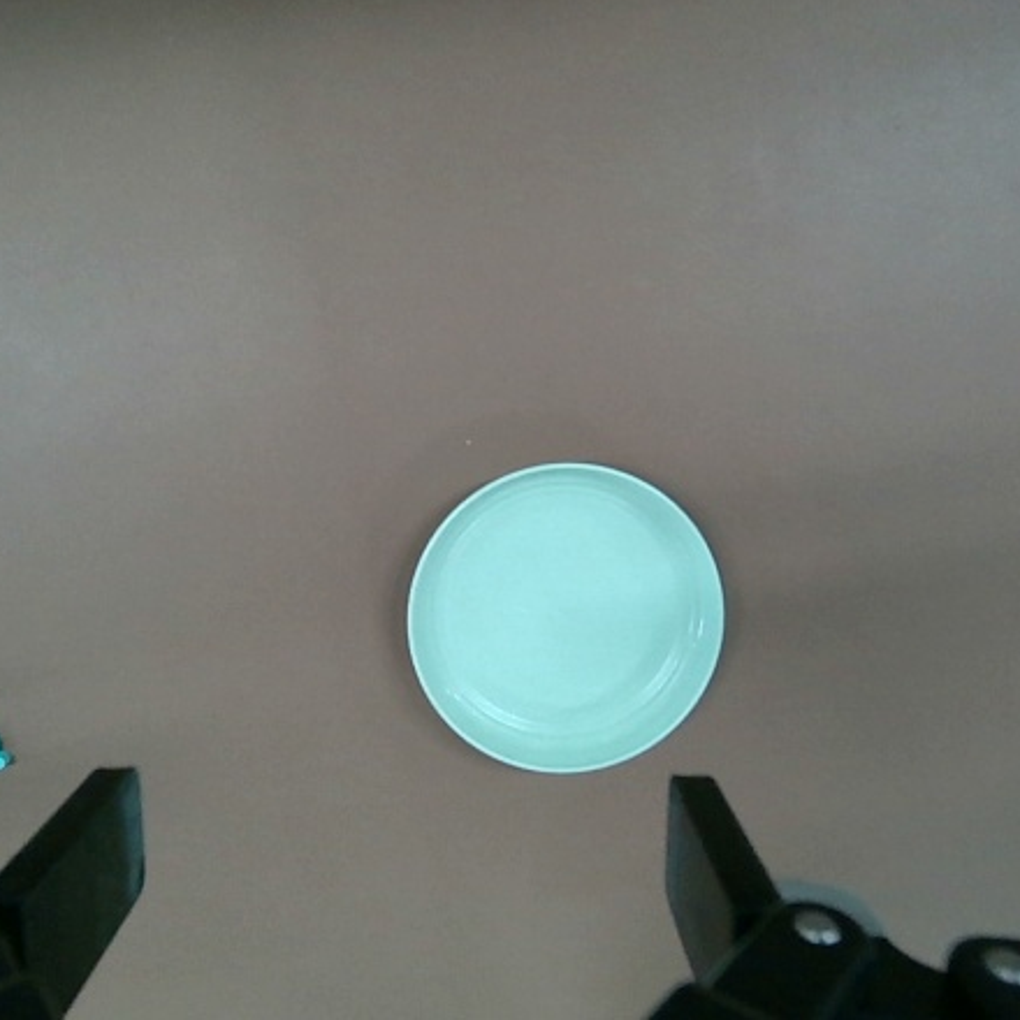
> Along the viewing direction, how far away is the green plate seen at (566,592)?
576 mm
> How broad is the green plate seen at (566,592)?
196 mm
